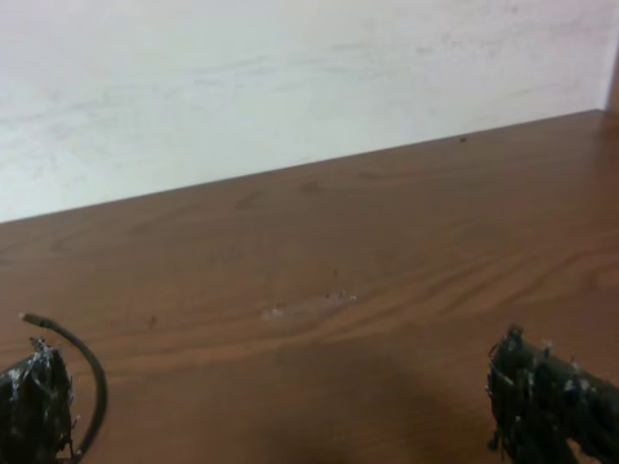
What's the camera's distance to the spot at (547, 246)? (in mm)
385
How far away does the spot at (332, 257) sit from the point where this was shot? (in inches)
16.1
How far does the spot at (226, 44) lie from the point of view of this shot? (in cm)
51.3
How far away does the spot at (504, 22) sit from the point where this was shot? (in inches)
22.2
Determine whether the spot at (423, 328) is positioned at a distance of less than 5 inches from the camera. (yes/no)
No
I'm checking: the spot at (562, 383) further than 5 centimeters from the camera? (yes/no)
Yes
